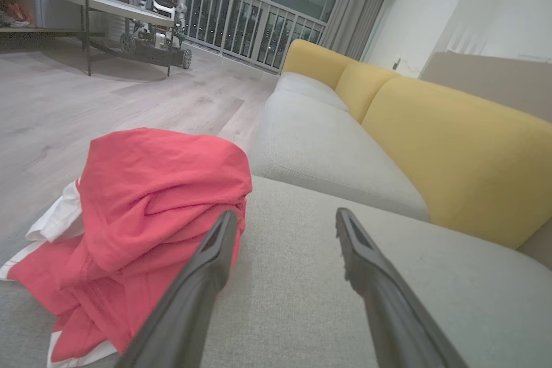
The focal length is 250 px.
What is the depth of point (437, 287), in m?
0.365
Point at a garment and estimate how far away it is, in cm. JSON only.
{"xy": [157, 184], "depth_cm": 19.7}
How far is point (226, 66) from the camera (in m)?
3.579
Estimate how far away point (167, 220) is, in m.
0.194
